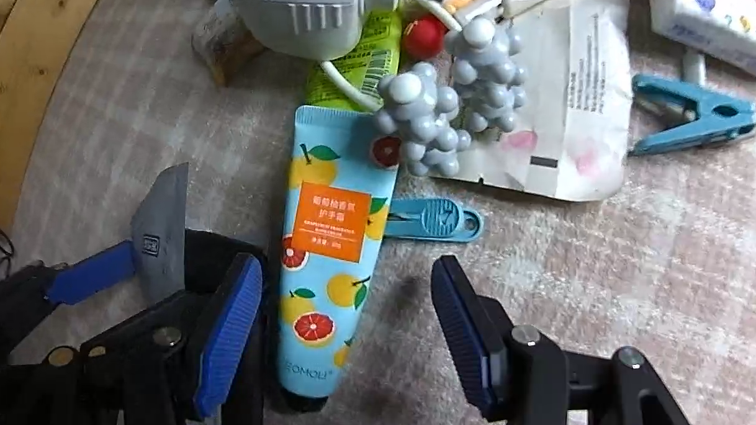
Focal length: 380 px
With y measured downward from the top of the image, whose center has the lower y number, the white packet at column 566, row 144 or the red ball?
The red ball.
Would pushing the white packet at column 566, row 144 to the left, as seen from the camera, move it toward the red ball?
Yes.
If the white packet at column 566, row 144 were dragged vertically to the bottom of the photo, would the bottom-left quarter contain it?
No.
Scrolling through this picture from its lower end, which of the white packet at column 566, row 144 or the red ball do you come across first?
The white packet.
